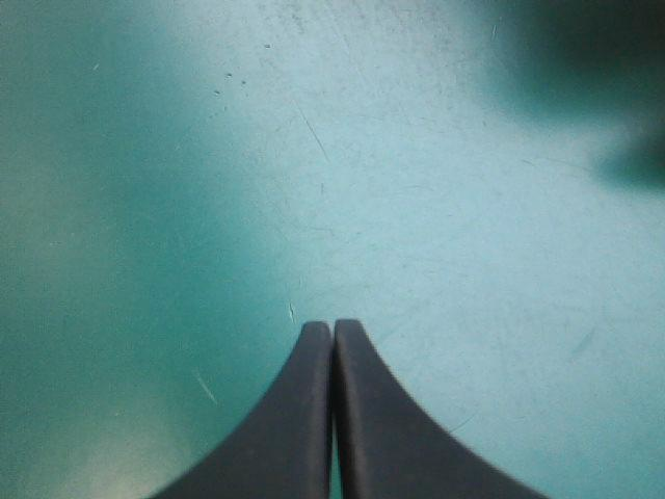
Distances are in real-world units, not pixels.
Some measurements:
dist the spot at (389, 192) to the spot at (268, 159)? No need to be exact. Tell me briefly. Just about 7 cm.
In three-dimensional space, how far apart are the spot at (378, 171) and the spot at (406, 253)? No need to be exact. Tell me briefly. Approximately 5 cm.
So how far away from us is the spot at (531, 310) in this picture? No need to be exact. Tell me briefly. Close to 26 cm.
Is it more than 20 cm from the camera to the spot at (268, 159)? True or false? True.
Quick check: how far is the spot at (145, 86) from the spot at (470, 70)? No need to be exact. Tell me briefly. roughly 19 cm
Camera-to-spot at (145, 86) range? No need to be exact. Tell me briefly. 31 cm, roughly.
